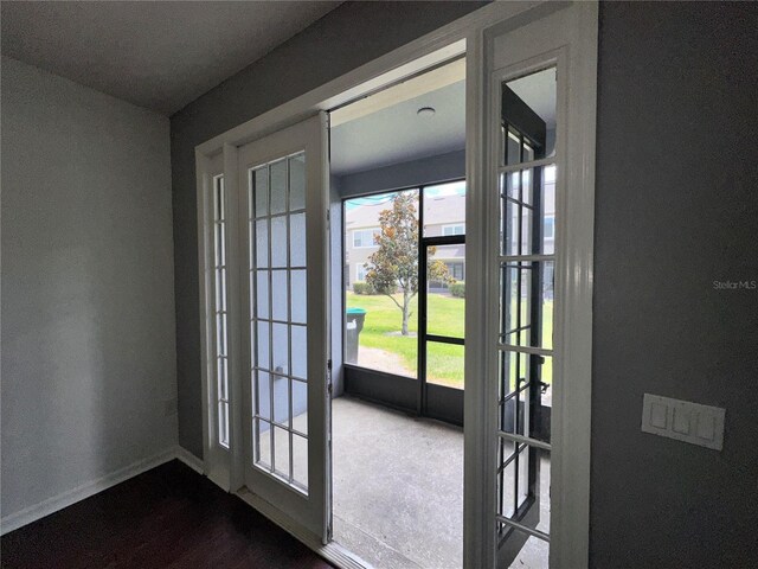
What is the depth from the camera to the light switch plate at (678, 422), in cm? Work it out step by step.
Edges: (641, 414), (724, 430)
Real span parallel to the image plane: about 22.0 cm
Apparent span = sqrt((724 - 641)^2 + (430 - 414)^2) = 85 px
Focal length: about 330 px
Depth = focal length * real span / apparent span = 330 * 22.0 / 85 = 85.4 cm
